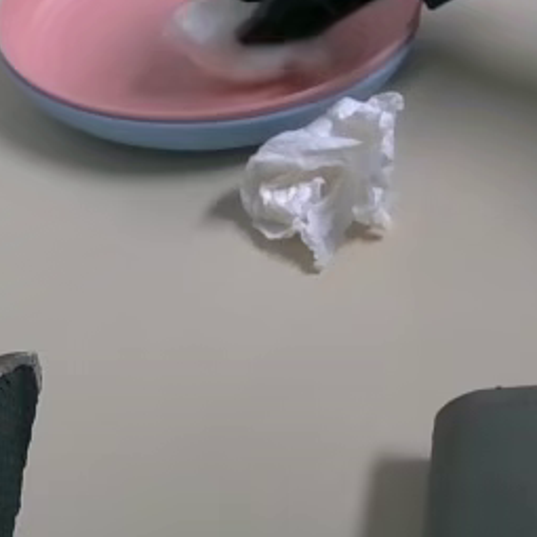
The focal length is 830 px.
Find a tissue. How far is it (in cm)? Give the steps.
Location: (319, 180)
Edges: (257, 226), (392, 149)
Size in pixels = sqrt((392 - 257)^2 + (226 - 149)^2) = 155 px
Actual size ≈ 5.4 cm
Depth = focal length * actual size / size in pixels = 830 * 5.4 / 155 = 28.9 cm
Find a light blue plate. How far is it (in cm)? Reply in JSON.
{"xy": [220, 135], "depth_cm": 32.1}
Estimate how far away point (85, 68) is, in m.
0.373
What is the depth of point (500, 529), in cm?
17.6
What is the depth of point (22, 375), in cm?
9.7
